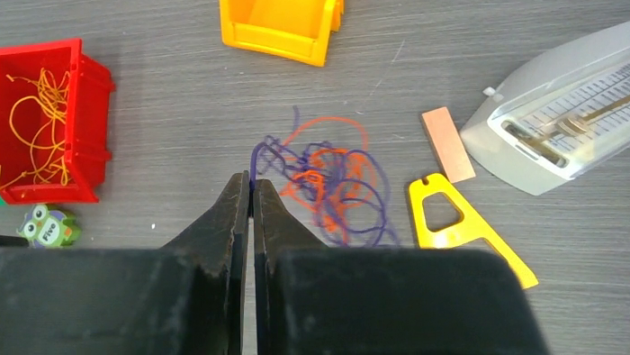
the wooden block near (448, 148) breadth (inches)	1.1
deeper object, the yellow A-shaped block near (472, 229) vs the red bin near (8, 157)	red bin
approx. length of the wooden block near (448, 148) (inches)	2.9
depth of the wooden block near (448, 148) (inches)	15.2
